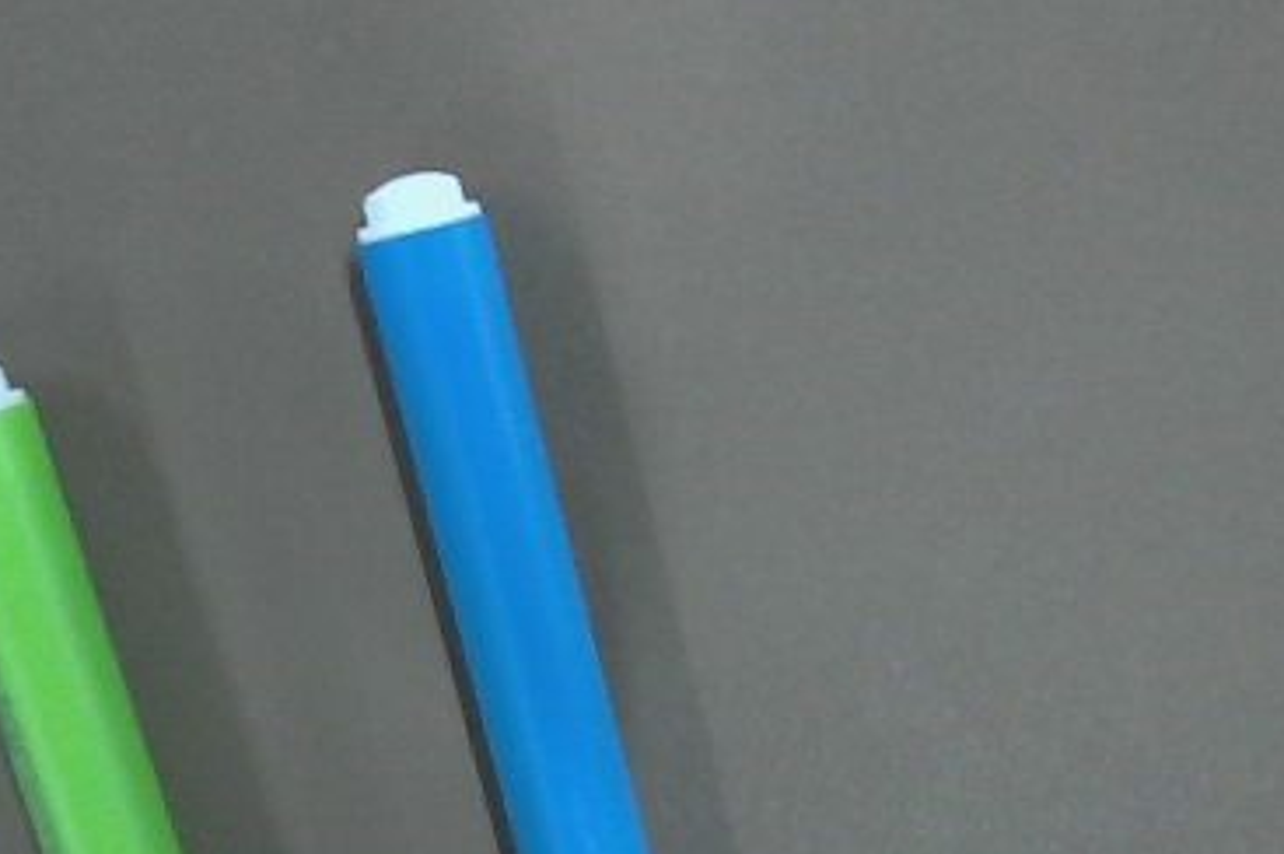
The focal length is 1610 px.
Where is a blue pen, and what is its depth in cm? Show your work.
Pixel: (425, 243)
Edges: (465, 664), (590, 632)
Apparent size = √((590 - 465)² + (664 - 632)²) = 129 px
True size ≈ 1.6 cm
Distance from the camera = focal length · true size / apparent size = 1610 · 1.6 / 129 = 20.0 cm
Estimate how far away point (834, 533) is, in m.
0.206
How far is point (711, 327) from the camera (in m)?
0.205
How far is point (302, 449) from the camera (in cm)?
20.5
